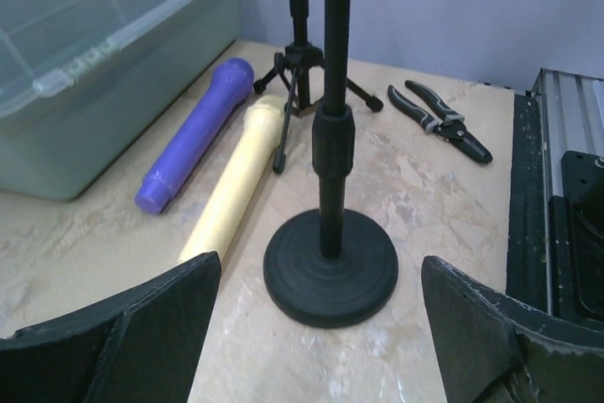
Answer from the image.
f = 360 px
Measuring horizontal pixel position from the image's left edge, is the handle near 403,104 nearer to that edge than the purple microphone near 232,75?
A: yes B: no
B
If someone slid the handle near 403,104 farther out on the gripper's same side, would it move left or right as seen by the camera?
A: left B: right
B
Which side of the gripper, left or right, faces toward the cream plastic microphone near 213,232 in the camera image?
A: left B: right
A
